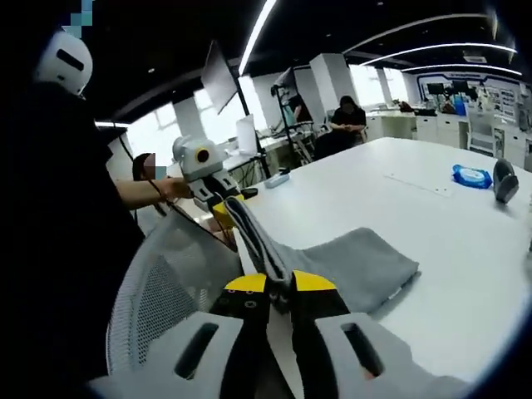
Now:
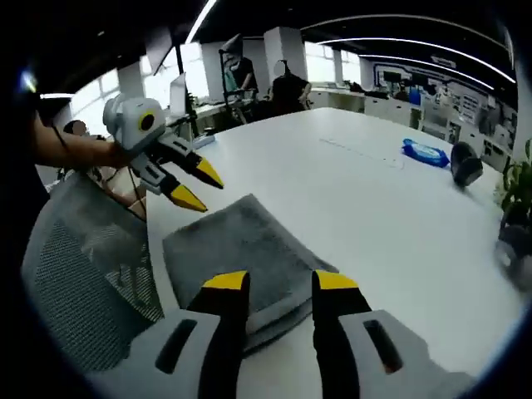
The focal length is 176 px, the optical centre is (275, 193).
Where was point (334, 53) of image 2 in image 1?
[378, 72]
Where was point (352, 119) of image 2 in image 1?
[406, 149]
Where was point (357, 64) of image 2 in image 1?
[401, 80]
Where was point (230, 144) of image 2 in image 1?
[301, 183]
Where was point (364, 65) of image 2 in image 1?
[408, 79]
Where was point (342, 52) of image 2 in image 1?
[385, 70]
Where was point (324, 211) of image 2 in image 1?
[388, 243]
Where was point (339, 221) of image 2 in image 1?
[399, 250]
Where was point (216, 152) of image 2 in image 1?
[291, 191]
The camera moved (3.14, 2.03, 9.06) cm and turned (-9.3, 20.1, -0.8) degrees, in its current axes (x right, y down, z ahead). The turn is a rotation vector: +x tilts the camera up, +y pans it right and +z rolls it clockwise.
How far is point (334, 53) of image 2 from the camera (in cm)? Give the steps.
In image 1: (378, 72)
Lens distortion: too large to triangulate
Depth: about 447.2 cm
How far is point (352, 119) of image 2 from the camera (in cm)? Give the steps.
In image 1: (406, 149)
Lens distortion: too large to triangulate
Depth: about 81.8 cm
